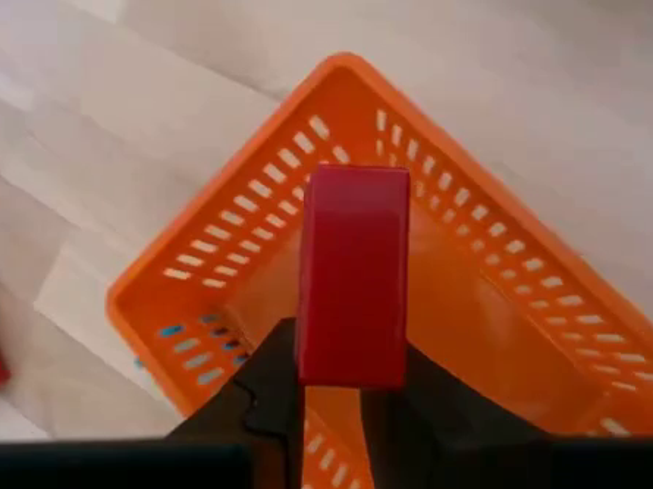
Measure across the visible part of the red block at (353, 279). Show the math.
Actual span ≈ 3.2 cm
Opposite edges: (350, 386), (358, 166)
Span in pixels = √((358 - 350)² + (386 - 166)²) = 220 px
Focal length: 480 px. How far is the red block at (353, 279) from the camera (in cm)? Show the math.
Depth = focal length × actual span / span in pixels = 480 × 3.2 / 220 = 7.0 cm
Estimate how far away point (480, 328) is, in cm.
17.3
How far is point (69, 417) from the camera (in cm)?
21.8
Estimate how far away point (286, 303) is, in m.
0.191
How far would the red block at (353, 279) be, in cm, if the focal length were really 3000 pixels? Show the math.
Depth = focal length × actual span / span in pixels = 3000 × 3.2 / 220 = 43.6 cm
